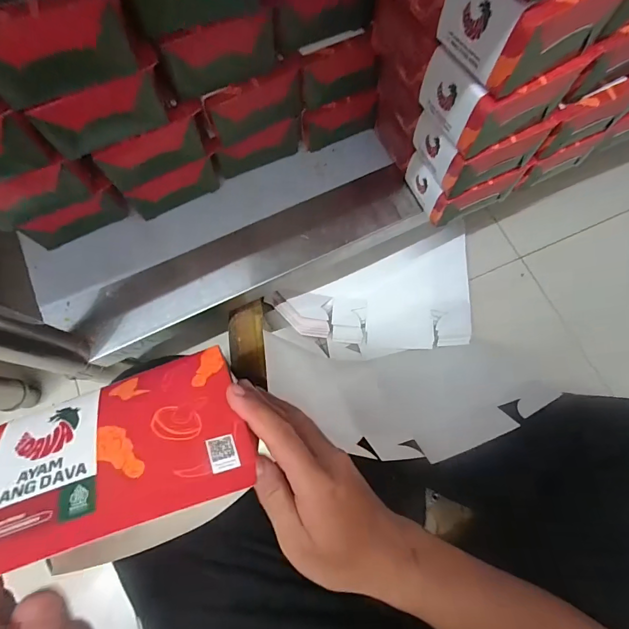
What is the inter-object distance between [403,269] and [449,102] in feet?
1.09

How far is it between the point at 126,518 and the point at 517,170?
511 millimetres

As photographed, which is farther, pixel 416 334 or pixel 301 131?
pixel 416 334

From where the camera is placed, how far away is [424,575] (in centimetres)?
28.6

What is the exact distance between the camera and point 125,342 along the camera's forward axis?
46.4cm

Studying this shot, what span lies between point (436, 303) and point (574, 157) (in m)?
0.27

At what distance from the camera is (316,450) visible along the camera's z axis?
283mm

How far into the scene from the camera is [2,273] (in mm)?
637

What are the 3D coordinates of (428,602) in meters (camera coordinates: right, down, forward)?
(0.084, 0.214, 0.281)

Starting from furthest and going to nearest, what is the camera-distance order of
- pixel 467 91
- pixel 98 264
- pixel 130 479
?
1. pixel 98 264
2. pixel 467 91
3. pixel 130 479

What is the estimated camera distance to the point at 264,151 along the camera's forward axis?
51.8 cm

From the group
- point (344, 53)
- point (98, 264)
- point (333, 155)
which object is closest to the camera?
point (344, 53)

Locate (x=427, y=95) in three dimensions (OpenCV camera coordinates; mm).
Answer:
(112, -217, 375)

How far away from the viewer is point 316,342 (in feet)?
2.10

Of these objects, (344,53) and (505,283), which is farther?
(505,283)

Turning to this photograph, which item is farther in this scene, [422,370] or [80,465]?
[422,370]

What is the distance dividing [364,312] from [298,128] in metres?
0.30

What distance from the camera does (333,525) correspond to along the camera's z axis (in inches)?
10.67

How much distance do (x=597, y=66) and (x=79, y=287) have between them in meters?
0.62

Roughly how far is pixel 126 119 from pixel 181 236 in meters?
0.17

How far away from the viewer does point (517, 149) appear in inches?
15.84

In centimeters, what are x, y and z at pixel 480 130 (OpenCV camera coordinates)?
(15.0, -16.6, 34.2)

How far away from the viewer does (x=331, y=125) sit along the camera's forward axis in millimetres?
517
